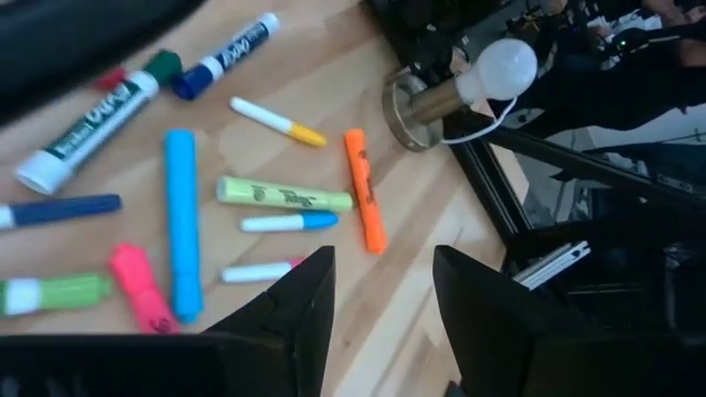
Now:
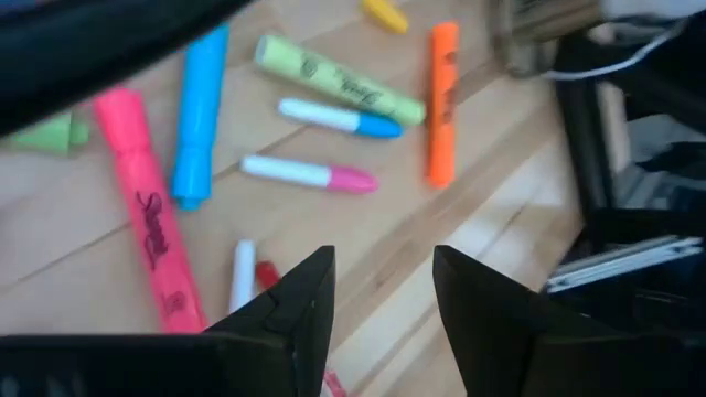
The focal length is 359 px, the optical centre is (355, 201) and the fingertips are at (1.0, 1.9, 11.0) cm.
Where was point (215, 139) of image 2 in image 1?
[200, 265]
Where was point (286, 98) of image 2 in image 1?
[245, 218]
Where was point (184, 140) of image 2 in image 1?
[178, 271]
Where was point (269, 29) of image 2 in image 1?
[223, 170]
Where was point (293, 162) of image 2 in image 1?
[260, 265]
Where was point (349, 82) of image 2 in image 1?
[289, 196]
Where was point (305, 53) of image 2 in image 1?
[253, 184]
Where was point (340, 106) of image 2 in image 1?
[286, 213]
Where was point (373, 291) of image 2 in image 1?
[344, 349]
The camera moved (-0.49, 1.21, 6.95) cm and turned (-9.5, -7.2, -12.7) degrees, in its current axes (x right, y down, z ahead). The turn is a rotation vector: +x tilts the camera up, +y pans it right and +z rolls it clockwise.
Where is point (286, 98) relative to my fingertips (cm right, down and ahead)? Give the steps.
Match in image 1: (245, 218)
Lens distortion: small
With the camera's turn undone = (245, 218) rotated by (9.5, 7.2, 12.7) degrees = (297, 140)
Disparity in y = 140 - 98 = 42 px
Pixels from centre = 140 - 201 = -61 px
Depth = (focal length · move down - pixels from centre · move ahead) / disparity = (359 · 1.21 - (-61) · 6.95) / 42 = (434.39 - (-423.95)) / 42 = 858.34 / 42 = 20.4 cm
Right of the camera = (x - centre x) · depth / focal length = (286 - 355) · 20.4 / 359 = -3.9 cm
Down from the camera = (y - centre y) · depth / focal length = (98 - 201) · 20.4 / 359 = -5.9 cm
From the fingertips = (right, down, depth) - fingertips = (-3.9, -5.9, 20.4) - (1.0, 1.9, 11.0) = (-4.9, -7.8, 9.4) cm
Between the fingers? no
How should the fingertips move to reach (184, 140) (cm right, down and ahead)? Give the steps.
Match in image 1: (178, 271)
Lens distortion: small
With the camera's turn undone = (178, 271) rotated by (9.5, 7.2, 12.7) degrees = (228, 176)
Disparity in x = 228 - 184 = 44 px
Pixels from centre = 228 - 355 = -127 px
Depth = (focal length · move right - pixels from centre · move ahead) / disparity = (359 · (-0.49) - (-127) · 6.95) / 44 = (-175.91 - (-882.65)) / 44 = 706.74 / 44 = 16.1 cm
Right of the camera = (x - centre x) · depth / focal length = (184 - 355) · 16.1 / 359 = -7.7 cm
Down from the camera = (y - centre y) · depth / focal length = (140 - 201) · 16.1 / 359 = -2.7 cm
From the fingertips = (right, down, depth) - fingertips = (-7.7, -2.7, 16.1) - (1.0, 1.9, 11.0) = (-8.7, -4.6, 5.1) cm
Between the fingers? no
